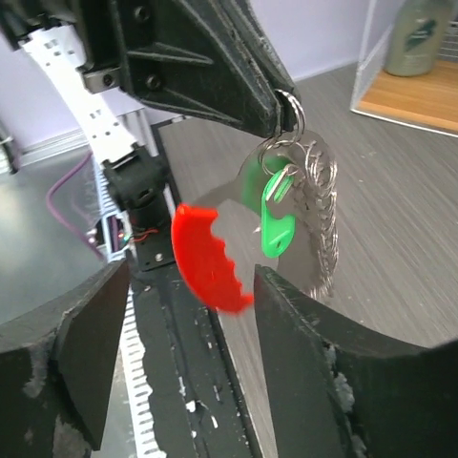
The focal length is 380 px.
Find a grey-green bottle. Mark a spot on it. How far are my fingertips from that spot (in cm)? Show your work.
Where the fingertips would meet: pixel (189, 273), depth ~ 14.9 cm
Grey-green bottle: pixel (422, 19), depth ~ 61.3 cm
Forward = object depth - fingertip depth = 61.3 - 14.9 = 46.4 cm
Right of the fingertips ~ 37.8 cm
Down from the fingertips ~ -36.5 cm
Distance = sqrt(forward**2 + right**2 + down**2) = sqrt(46.4**2 + 37.8**2 + (-36.5)**2) = 70.1 cm
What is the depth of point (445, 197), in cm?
55.0
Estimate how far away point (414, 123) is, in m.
0.642
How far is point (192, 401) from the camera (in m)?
0.453
